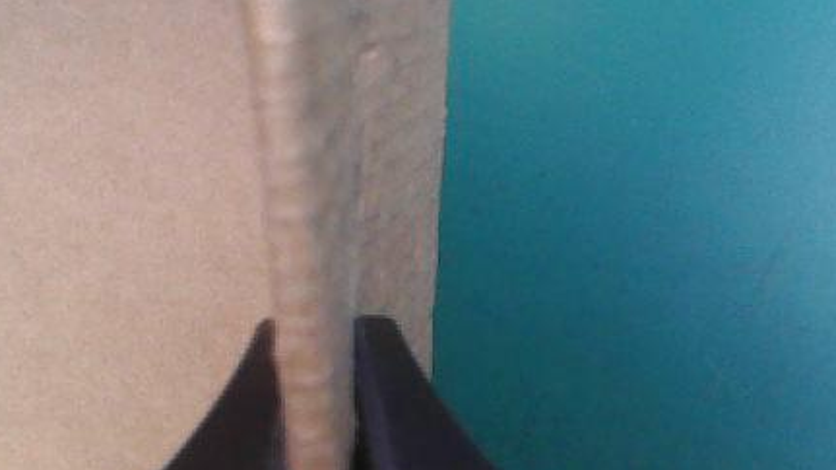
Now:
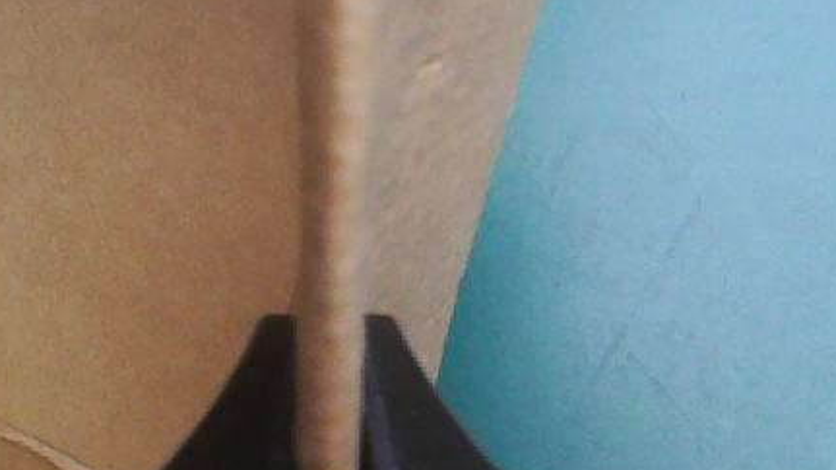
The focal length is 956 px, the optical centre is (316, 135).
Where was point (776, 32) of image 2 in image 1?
out of view
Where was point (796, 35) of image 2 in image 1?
out of view
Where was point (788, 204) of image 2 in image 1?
out of view
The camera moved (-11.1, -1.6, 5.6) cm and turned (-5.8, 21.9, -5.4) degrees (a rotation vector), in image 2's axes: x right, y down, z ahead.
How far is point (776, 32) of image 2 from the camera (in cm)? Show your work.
Same point in image 1: out of view, so can't triangulate
Depth ≈ 34.0 cm
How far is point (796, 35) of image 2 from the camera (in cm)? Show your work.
Same point in image 1: out of view, so can't triangulate
Depth ≈ 33.8 cm
